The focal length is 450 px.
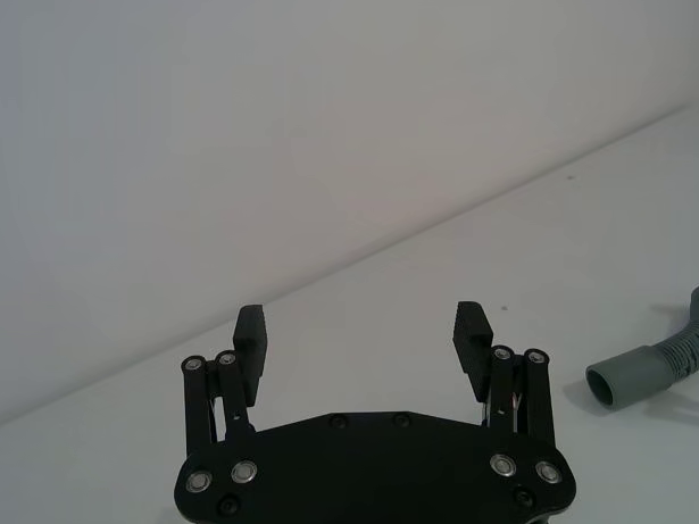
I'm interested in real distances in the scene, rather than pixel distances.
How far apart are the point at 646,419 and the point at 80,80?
0.410 metres

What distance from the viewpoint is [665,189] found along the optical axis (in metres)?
0.484

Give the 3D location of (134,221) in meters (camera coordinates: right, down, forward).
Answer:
(-0.164, -0.031, 0.339)

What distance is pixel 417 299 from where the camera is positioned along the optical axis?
38.3cm

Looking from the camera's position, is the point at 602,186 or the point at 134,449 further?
the point at 602,186

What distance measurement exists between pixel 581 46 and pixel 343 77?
28.9 centimetres

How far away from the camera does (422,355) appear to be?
32.6 centimetres

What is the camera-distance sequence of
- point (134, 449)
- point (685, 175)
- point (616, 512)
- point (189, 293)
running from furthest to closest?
point (685, 175)
point (189, 293)
point (134, 449)
point (616, 512)

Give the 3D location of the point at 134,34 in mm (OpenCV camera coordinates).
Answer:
(-141, -149, 290)

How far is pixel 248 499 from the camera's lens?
90 mm

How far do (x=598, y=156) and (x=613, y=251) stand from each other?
8.56 inches

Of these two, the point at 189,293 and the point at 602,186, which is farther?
the point at 602,186

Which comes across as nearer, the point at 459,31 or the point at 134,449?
the point at 134,449

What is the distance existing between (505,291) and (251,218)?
226mm

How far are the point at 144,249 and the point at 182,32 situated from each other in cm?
16.2

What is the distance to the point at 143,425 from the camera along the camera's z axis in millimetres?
317

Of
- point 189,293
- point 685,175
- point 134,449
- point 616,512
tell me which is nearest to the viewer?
point 616,512

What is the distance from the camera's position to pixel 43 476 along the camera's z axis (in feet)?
0.960

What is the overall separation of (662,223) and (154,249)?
1.544ft

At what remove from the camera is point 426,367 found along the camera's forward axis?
0.316 m

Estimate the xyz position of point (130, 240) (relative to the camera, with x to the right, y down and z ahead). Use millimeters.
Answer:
(-170, -17, 344)

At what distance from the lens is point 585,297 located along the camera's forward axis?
363 millimetres

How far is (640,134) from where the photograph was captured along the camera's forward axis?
58.7cm
